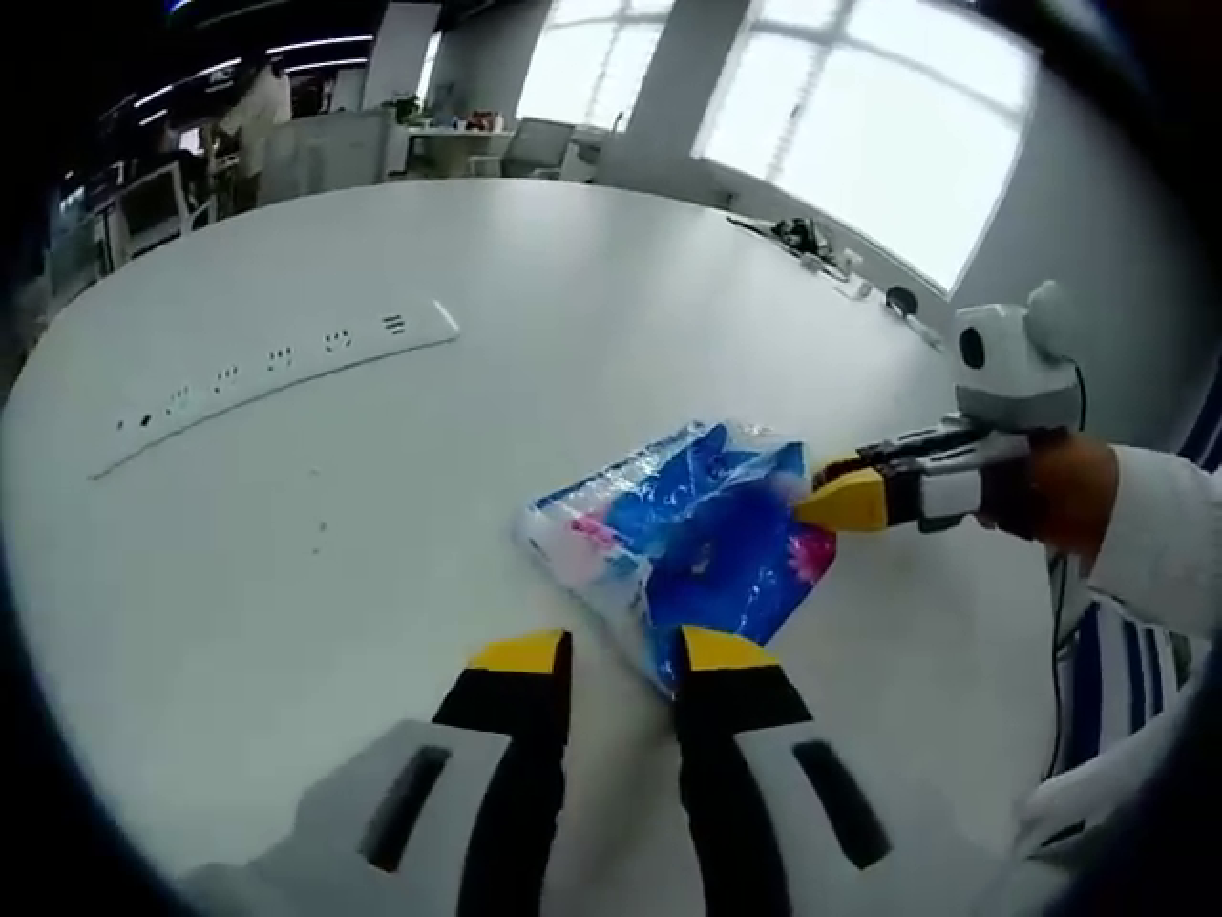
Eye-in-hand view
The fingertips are twenty-four millimetres off the table.
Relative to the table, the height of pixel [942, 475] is seventy-eight millimetres.
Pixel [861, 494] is forty-seven millimetres above the table.
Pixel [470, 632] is zero millimetres above the table.
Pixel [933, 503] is sixty-four millimetres above the table.
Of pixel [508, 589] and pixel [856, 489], pixel [856, 489] is higher.
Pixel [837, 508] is thirty-four millimetres above the table.
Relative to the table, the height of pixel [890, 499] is fifty-three millimetres.
